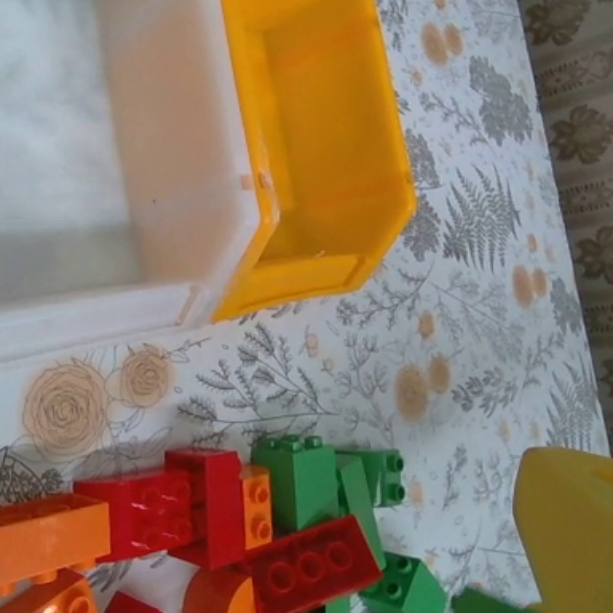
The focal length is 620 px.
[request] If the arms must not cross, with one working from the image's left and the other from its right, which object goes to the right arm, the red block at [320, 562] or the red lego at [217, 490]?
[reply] the red block
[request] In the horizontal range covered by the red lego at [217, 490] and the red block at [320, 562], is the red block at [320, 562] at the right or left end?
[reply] right
